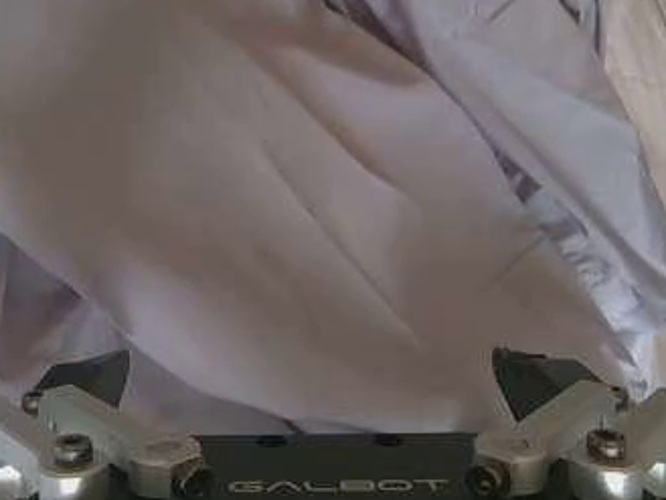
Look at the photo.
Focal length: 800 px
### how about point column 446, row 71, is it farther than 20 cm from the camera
Yep.

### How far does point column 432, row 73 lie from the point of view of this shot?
Around 48 cm.

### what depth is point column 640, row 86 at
Around 82 cm.

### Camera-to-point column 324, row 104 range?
Around 41 cm.

